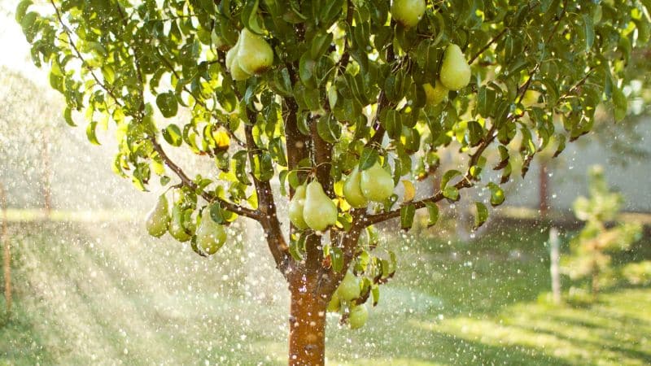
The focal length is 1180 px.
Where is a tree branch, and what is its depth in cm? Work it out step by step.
Location: (267, 207)
Edges: (247, 110), (285, 276)
Size in the image = √((285 - 247)² + (276 - 110)²) = 170 px
Physical size ≈ 34.4 cm
Distance from the camera = focal length · physical size / size in the image = 1180 · 34.4 / 170 = 238.8 cm
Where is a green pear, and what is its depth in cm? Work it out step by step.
Location: (318, 207)
Edges: (312, 180), (324, 229)
Size in the image = √((324 - 312)² + (229 - 180)²) = 50 px
Physical size ≈ 8.8 cm
Distance from the camera = focal length · physical size / size in the image = 1180 · 8.8 / 50 = 207.7 cm
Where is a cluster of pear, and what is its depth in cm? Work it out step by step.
Location: (182, 233)
Edges: (148, 214), (225, 241)
Size in the image = √((225 - 148)² + (241 - 214)²) = 82 px
Physical size ≈ 16.2 cm
Distance from the camera = focal length · physical size / size in the image = 1180 · 16.2 / 82 = 233.1 cm
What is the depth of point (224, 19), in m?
2.059
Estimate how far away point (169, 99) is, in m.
2.268
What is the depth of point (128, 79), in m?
2.380
